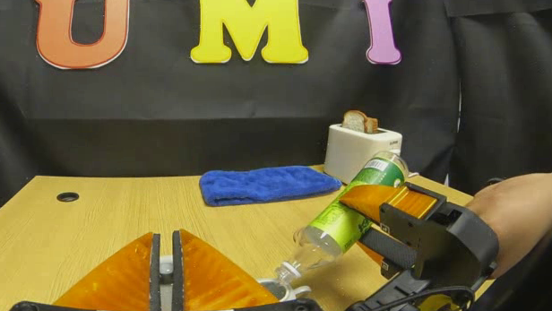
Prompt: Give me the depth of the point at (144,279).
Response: 9.6 cm

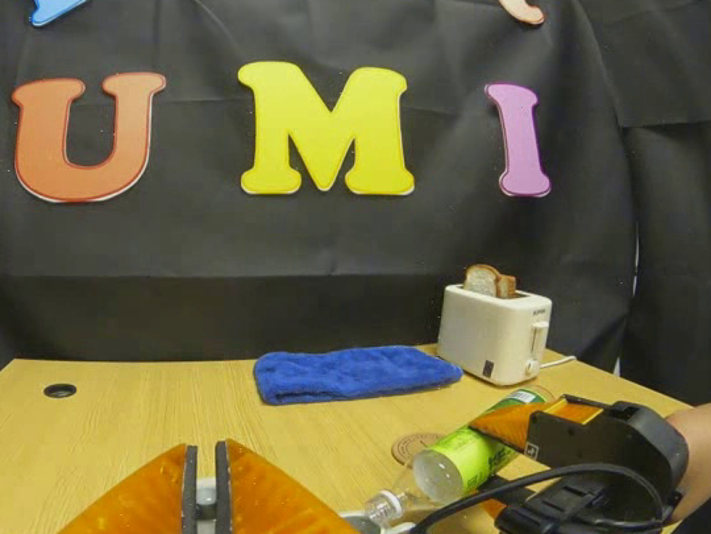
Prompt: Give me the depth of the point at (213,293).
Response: 67.6 cm

